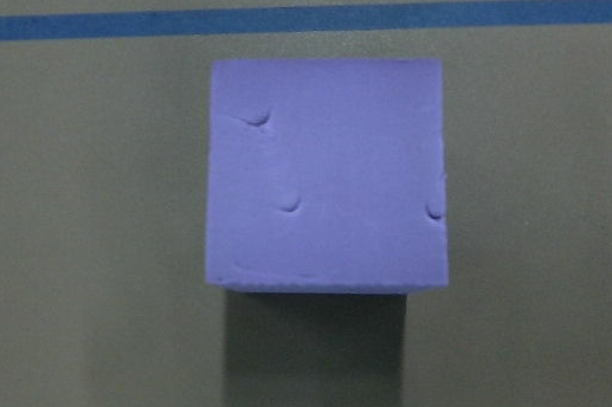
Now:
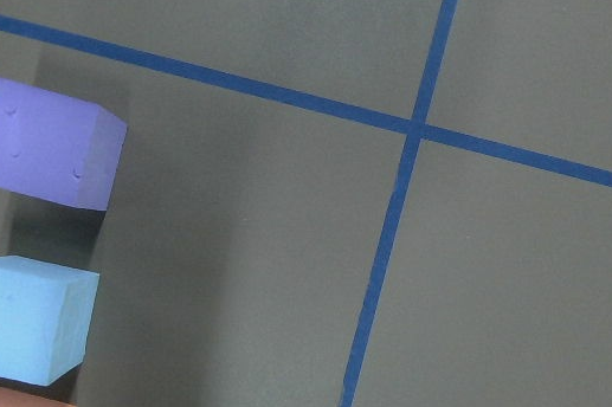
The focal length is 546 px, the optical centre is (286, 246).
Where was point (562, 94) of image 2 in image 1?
out of view
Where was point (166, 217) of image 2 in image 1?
[516, 276]
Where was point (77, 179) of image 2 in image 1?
[438, 222]
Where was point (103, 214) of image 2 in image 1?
[400, 302]
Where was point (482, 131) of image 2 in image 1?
out of view
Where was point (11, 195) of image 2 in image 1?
[226, 311]
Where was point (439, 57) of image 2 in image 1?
out of view
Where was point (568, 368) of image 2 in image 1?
out of view
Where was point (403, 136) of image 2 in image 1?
out of view
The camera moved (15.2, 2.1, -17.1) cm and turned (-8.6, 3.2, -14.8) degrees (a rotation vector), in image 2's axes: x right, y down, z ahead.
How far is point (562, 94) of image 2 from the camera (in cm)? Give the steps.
Match in image 1: out of view, so can't triangulate
Depth by eye ≈ 37.4 cm
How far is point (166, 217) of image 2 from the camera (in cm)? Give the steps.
Match in image 1: (516, 276)
Lens distortion: small
Corrected for the turn = (516, 276) rotated by (8.6, -3.2, 14.8) degrees = (476, 248)
Parallax in x = 476 − 166 = 310 px
Pixels from centre = 476 − 286 = 190 px
Depth = (focal length × move right − pixels from centre × move ahead) ÷ parallax = (546 × 15.2 − 190 × (-17.1)) ÷ 310 = (8299.2 − (-3249)) ÷ 310 = 11548.2 ÷ 310 = 37.3 cm
